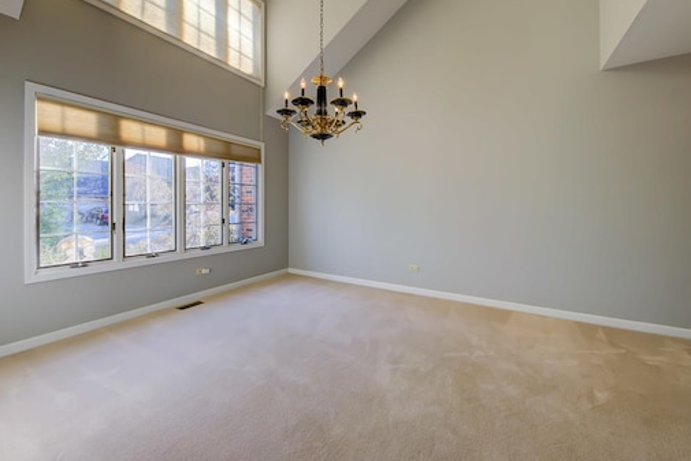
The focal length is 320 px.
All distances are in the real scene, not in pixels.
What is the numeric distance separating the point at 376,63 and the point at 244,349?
4415mm

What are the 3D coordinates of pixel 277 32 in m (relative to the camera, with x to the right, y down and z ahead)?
(-1.14, -3.30, 5.05)

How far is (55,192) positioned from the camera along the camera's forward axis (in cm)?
309

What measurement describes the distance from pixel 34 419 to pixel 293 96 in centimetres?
464

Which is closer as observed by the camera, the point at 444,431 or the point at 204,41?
the point at 444,431

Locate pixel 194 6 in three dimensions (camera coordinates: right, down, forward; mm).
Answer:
(-2089, -3118, 4162)

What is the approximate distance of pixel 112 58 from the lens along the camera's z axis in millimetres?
3349

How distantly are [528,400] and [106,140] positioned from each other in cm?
458

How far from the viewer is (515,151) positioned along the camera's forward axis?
4150 mm

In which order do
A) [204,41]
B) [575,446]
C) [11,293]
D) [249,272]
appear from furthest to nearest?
[249,272] → [204,41] → [11,293] → [575,446]

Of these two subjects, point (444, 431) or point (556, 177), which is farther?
point (556, 177)

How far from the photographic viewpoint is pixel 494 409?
228 centimetres

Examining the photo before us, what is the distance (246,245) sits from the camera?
17.3 feet

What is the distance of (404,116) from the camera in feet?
15.7

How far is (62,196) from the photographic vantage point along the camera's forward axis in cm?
314

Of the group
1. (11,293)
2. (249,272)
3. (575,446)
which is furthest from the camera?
(249,272)

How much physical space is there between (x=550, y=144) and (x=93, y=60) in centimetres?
530

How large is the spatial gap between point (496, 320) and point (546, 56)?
327cm

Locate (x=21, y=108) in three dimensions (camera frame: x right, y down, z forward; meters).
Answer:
(-2.95, -1.12, 2.76)

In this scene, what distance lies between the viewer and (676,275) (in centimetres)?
354

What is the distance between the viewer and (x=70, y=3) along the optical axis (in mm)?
2993

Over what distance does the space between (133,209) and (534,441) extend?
14.2ft

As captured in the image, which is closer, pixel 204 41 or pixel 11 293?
pixel 11 293
